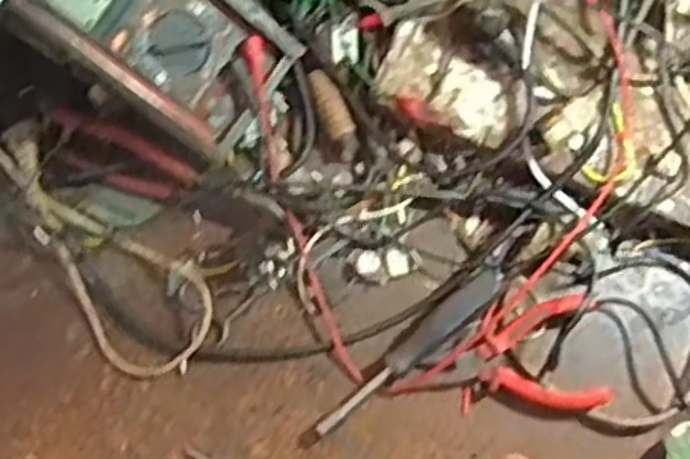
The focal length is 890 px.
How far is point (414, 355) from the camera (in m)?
0.61
